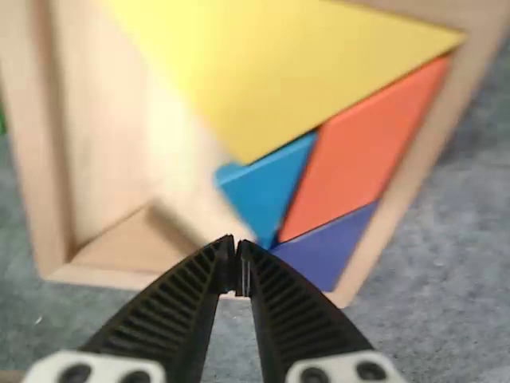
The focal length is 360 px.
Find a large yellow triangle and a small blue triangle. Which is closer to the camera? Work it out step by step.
Large yellow triangle: pixel (263, 72), depth ≈ 9.4 cm
Small blue triangle: pixel (263, 187), depth ≈ 11.4 cm
Compare the depths: 9.4 < 11.4
Closer to the camera: large yellow triangle
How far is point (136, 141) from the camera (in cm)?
11.0
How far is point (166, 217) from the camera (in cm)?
12.8
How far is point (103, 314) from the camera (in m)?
0.159
